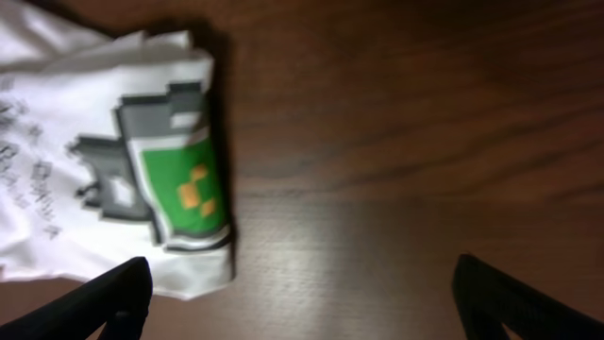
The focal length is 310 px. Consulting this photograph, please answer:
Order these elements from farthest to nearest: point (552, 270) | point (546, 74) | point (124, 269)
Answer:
1. point (552, 270)
2. point (546, 74)
3. point (124, 269)

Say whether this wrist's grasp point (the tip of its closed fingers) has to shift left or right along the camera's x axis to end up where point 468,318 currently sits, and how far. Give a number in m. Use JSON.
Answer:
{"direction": "right", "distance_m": 0.049}

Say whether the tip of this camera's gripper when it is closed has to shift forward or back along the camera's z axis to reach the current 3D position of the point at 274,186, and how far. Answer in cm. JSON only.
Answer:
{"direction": "forward", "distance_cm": 11.4}

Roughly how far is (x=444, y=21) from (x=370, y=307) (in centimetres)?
18.7

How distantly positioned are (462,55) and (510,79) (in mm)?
29

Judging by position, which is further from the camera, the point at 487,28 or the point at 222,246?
the point at 222,246

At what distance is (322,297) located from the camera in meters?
0.22

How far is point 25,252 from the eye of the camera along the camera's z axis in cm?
23.5

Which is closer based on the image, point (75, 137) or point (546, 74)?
point (546, 74)

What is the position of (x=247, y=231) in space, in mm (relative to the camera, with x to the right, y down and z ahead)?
(-37, 46, 221)

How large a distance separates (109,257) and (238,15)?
0.620 feet

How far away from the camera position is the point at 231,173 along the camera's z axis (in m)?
0.21

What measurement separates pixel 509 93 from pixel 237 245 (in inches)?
7.78

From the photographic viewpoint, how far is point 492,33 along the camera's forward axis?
0.16m

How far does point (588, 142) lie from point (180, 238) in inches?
9.70

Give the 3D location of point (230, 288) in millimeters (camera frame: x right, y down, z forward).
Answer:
(-53, 92, 236)

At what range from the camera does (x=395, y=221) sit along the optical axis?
197 millimetres

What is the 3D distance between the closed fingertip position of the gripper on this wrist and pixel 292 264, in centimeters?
13.0

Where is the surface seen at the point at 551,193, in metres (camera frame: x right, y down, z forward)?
(0.145, 0.014, 0.174)

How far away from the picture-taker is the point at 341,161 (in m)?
0.20

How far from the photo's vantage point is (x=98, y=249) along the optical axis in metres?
0.22

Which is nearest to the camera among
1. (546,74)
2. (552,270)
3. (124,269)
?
(124,269)

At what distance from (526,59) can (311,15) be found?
120mm

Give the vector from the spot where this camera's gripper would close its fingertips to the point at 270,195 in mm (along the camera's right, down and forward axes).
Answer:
(-20, -17, 116)

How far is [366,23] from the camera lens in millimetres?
175

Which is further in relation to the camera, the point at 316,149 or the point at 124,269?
the point at 316,149

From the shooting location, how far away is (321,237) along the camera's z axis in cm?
21.0
